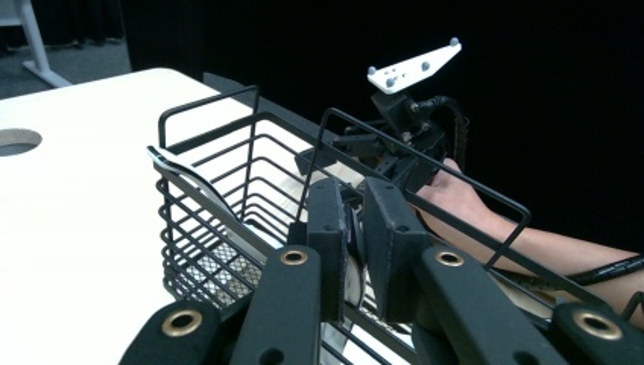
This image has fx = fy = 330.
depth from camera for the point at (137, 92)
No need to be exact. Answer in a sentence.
The depth is 44 centimeters.
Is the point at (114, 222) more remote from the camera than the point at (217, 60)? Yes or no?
no
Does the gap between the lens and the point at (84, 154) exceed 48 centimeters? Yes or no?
no
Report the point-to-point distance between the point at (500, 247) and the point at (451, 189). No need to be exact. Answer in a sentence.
I'd say 15 centimeters.
